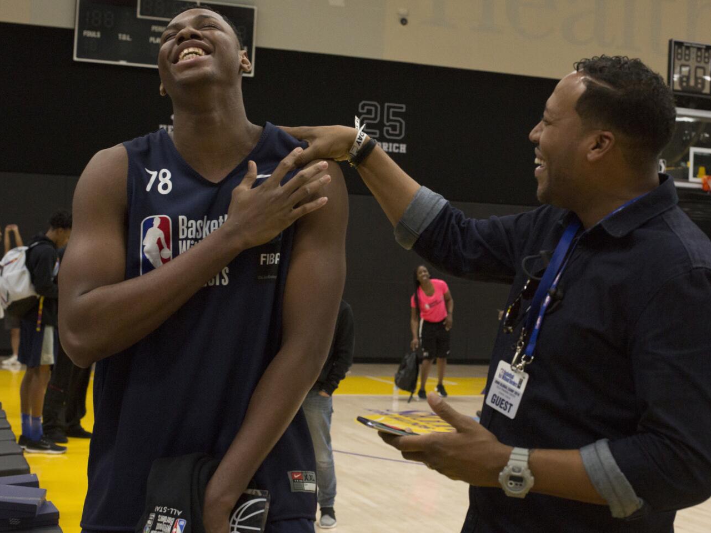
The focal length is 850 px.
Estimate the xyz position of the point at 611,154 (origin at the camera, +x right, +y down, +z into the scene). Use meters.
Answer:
(0.53, -0.23, 1.74)

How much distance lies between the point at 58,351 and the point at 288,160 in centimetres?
661

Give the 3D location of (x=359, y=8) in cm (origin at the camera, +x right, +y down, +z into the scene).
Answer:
(7, -445, 1467)

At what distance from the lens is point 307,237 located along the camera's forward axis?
1.80 metres

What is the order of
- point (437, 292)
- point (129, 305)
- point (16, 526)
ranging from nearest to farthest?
point (129, 305) < point (16, 526) < point (437, 292)

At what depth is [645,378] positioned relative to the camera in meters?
1.52

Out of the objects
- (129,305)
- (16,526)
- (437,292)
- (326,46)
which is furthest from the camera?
(326,46)

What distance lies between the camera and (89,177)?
176 centimetres

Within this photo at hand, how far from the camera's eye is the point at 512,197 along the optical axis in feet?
51.6

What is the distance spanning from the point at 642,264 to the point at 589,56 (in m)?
14.9

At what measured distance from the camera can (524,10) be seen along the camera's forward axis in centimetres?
1540

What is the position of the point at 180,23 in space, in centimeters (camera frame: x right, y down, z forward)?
(-39, -54, 190)

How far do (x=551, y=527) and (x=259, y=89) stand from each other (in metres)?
13.1

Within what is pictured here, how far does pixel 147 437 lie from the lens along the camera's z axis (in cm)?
168

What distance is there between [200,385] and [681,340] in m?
0.91

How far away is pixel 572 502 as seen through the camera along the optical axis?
172cm

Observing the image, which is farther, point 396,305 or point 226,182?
point 396,305

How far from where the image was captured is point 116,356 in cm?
174

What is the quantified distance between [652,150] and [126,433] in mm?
1210

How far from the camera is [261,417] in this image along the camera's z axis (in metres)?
1.65

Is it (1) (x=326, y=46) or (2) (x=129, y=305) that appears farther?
(1) (x=326, y=46)

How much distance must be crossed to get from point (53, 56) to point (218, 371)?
12970 mm

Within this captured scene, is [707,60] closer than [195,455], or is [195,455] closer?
[195,455]
